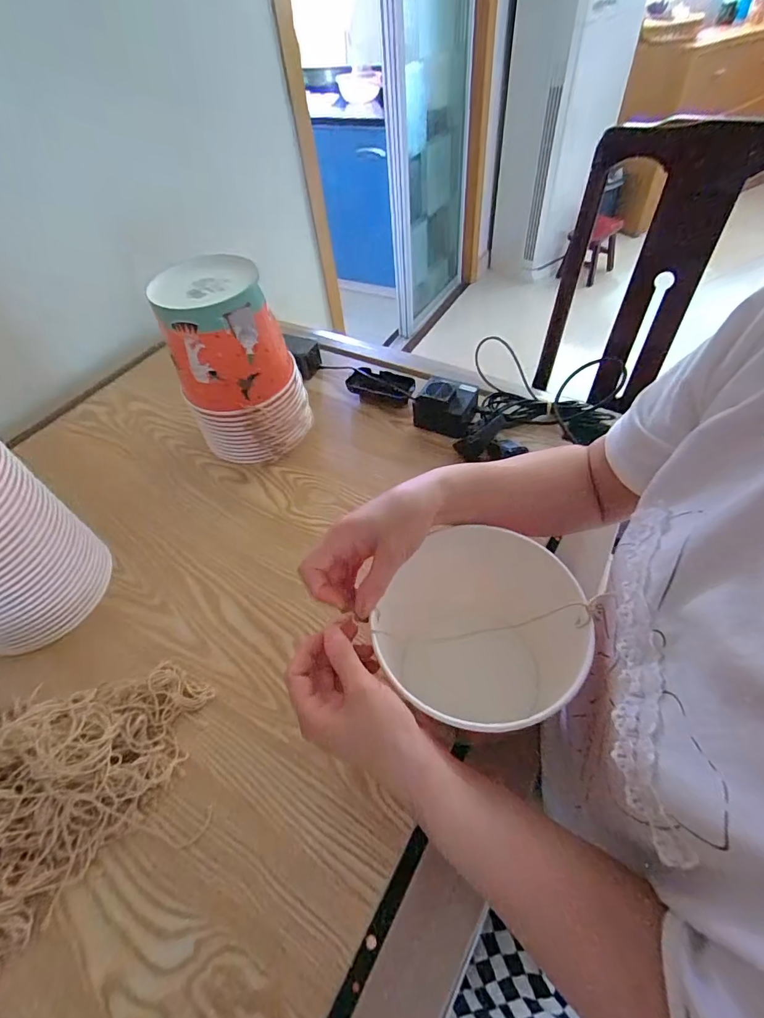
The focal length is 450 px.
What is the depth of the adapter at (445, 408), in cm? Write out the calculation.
Edge pixels: (413, 399), (474, 415)
True size ≈ 9.5 cm
Size in pixels = √((474 − 413)² + (415 − 399)²) = 63 px
Depth = focal length × true size / size in pixels = 450 × 9.5 / 63 = 67.9 cm
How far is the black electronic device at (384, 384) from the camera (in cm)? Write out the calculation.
Edge pixels: (347, 378), (414, 390)
True size ≈ 11.1 cm
Size in pixels = √((414 − 347)² + (390 − 378)²) = 68 px
Depth = focal length × true size / size in pixels = 450 × 11.1 / 68 = 73.5 cm
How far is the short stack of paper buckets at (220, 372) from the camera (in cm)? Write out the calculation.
Edge pixels: (191, 258), (274, 459)
True size ≈ 30.1 cm
Size in pixels = √((274 − 191)² + (459 − 258)²) = 217 px
Depth = focal length × true size / size in pixels = 450 × 30.1 / 217 = 62.4 cm
